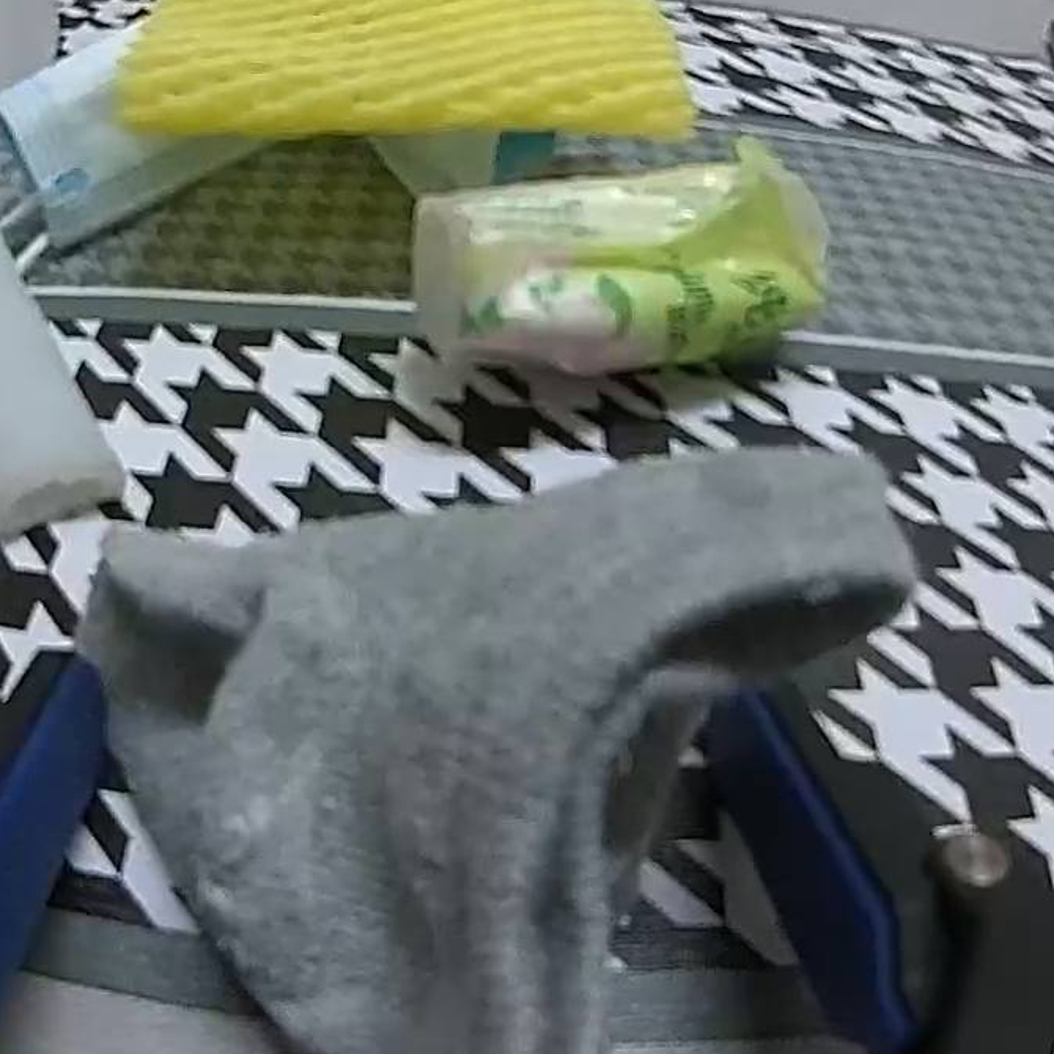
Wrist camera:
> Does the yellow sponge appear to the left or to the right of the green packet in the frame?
Left.
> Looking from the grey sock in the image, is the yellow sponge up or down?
Up.
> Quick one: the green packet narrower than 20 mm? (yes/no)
No.
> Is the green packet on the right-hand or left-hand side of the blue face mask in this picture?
Right.
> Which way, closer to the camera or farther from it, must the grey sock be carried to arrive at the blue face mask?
Farther.
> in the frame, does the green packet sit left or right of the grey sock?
Right.
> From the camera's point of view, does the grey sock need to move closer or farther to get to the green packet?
Farther.
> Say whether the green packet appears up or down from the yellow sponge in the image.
Down.
